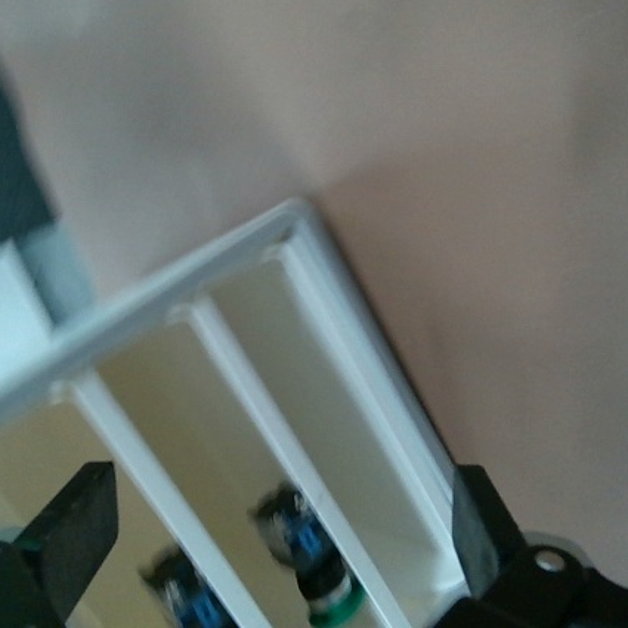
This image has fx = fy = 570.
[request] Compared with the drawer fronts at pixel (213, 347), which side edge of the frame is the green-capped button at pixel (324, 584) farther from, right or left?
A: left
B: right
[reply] A
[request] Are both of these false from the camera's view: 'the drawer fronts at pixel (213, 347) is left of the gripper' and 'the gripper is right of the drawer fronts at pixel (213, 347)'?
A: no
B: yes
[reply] A
